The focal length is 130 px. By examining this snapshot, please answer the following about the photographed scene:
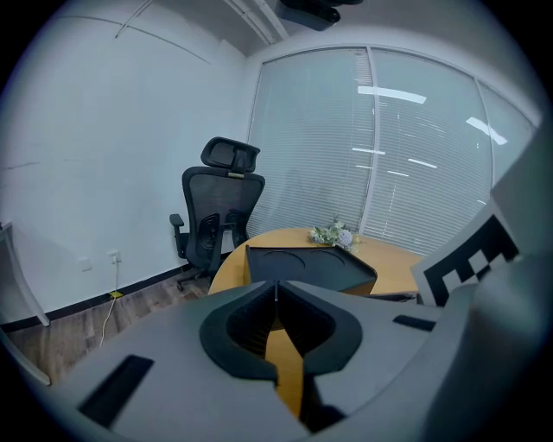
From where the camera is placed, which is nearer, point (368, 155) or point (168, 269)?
point (368, 155)

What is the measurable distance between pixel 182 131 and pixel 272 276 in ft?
4.134

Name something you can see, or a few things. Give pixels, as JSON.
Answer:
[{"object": "blinds", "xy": [406, 164]}]

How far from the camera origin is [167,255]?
937 mm

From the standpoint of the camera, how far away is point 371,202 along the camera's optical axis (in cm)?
75.4

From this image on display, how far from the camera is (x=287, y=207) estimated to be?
1063 mm

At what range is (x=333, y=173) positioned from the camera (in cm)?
85.4

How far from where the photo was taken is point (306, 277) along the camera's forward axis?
0.651 feet

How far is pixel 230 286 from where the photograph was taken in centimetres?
24.3

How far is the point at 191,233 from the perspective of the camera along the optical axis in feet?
2.342

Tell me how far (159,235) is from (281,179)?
111.9cm

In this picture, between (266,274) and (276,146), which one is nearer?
(266,274)

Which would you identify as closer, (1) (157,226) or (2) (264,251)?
(2) (264,251)

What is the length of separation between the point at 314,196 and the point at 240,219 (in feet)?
1.874

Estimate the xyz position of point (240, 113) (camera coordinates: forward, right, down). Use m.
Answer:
(1.146, -0.381, -1.144)

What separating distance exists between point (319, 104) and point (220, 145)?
850 mm

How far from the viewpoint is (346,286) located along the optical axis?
0.597 ft

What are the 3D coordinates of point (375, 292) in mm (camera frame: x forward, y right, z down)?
(266, 259, 190)
